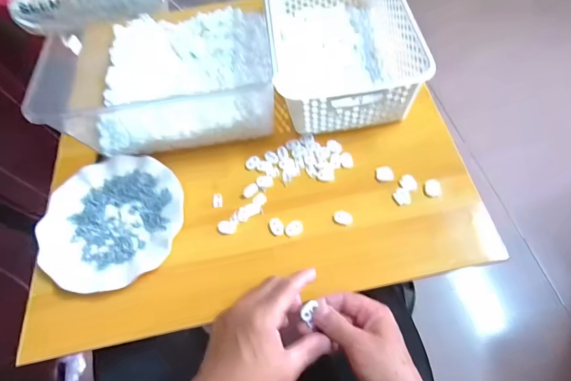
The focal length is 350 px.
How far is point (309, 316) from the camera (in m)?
0.374
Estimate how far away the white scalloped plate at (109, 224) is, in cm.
47.1
